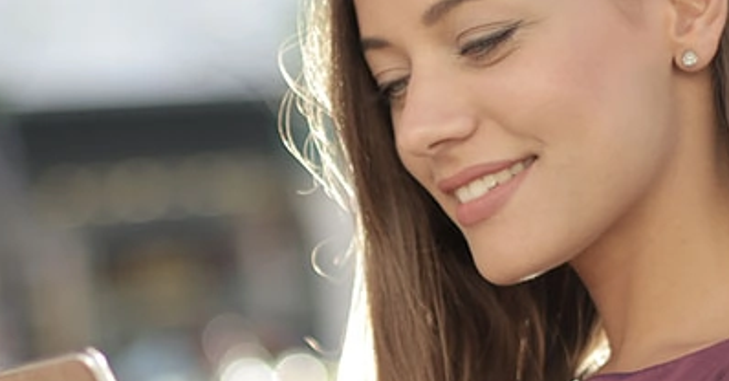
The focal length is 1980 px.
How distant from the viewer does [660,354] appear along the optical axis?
4.26 ft

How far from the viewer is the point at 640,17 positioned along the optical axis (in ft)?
4.23

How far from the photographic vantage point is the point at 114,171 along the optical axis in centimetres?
1425

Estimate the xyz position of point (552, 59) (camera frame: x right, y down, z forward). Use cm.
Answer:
(12, -8, 126)

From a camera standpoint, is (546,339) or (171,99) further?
(171,99)

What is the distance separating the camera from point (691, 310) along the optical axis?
130 centimetres

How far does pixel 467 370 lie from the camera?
1.55 m

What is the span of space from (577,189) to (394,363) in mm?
332

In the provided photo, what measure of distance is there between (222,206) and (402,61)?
13457 millimetres

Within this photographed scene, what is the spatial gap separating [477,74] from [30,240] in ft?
41.8

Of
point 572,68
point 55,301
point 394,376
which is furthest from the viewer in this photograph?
point 55,301

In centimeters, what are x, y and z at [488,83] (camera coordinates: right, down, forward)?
(8, -7, 127)

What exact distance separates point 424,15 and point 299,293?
44.7ft

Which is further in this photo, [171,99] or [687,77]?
[171,99]

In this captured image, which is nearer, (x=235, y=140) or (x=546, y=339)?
(x=546, y=339)

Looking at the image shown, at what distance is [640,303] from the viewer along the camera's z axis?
1.35 m

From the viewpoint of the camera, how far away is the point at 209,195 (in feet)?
48.3

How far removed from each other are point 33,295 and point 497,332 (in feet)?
40.5

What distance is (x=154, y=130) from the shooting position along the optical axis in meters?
14.3

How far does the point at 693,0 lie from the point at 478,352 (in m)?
0.39

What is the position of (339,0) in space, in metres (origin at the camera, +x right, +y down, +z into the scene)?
(-0.02, -0.14, 1.48)

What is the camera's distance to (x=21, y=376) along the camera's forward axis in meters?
1.10

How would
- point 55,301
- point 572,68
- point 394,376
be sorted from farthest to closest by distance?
point 55,301, point 394,376, point 572,68
